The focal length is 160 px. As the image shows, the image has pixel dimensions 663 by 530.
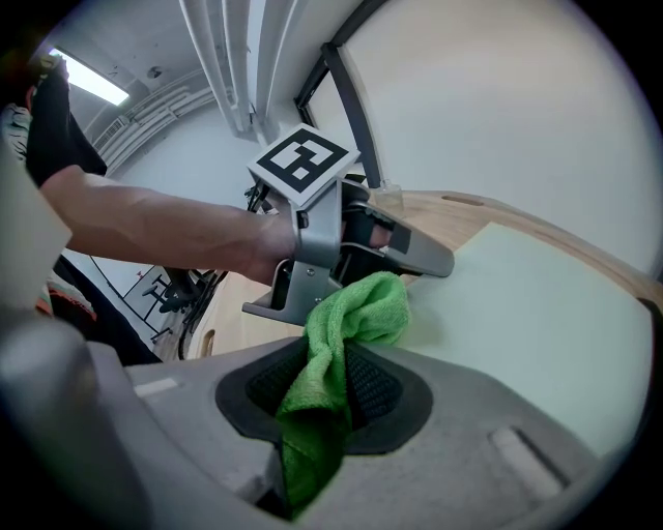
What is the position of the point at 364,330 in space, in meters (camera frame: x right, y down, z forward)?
(0.025, 0.049, 0.105)

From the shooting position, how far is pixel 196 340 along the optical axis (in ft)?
0.835

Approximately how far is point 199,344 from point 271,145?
361 millimetres

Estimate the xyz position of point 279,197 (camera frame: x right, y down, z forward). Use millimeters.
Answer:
(-40, -53, 117)

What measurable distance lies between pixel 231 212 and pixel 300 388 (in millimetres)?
131

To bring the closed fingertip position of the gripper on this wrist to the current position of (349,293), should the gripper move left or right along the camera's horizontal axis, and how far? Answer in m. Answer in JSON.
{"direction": "right", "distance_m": 0.021}

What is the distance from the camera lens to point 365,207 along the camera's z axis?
0.365ft

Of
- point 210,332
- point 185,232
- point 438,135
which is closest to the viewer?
point 185,232

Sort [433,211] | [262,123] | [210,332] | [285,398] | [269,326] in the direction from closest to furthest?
[285,398] → [269,326] → [210,332] → [433,211] → [262,123]

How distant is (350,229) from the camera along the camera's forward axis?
0.120 metres

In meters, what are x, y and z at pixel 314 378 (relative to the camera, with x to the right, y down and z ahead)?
(-0.009, 0.068, 0.079)

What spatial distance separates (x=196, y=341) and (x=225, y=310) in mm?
94

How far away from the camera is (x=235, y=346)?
210 mm

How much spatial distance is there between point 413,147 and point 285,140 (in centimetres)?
97.4

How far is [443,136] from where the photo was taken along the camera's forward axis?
0.524 m

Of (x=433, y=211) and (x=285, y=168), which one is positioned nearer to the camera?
(x=285, y=168)

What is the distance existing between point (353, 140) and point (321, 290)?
145.4 centimetres

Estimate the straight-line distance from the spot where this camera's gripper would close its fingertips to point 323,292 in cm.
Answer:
3.2

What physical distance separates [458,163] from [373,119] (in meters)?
0.638

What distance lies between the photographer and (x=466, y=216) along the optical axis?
0.271 metres

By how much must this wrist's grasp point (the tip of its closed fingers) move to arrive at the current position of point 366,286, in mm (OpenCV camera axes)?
(33, -37, 1)

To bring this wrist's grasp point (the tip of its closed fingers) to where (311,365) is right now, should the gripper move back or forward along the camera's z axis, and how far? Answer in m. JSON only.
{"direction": "back", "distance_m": 0.020}

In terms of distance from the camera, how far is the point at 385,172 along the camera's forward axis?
3.393 ft

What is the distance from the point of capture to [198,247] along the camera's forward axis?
0.100 metres

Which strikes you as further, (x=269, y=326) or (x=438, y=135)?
(x=438, y=135)

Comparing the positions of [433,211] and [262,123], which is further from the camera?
[262,123]

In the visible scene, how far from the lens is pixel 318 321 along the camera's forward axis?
103mm
